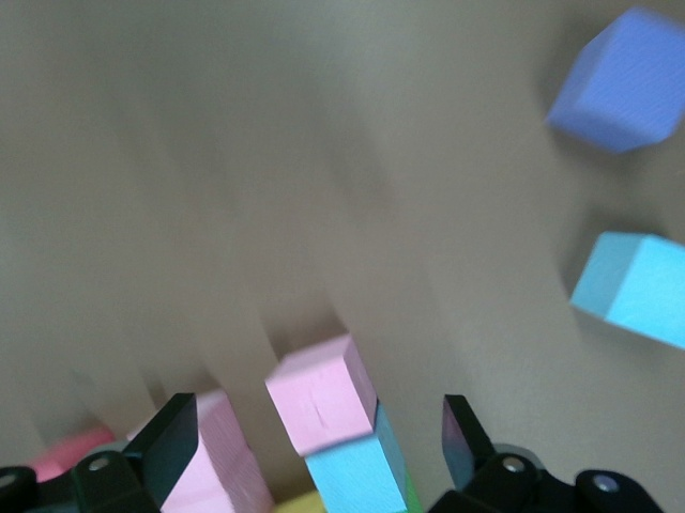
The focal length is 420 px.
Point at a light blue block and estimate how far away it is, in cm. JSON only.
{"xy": [632, 283], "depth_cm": 27.1}
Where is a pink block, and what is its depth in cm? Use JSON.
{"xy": [319, 387], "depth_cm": 30.5}
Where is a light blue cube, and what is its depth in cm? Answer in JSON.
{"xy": [358, 475], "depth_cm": 30.7}
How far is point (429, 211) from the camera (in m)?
0.34
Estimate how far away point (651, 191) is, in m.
0.32
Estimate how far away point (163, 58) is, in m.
0.35
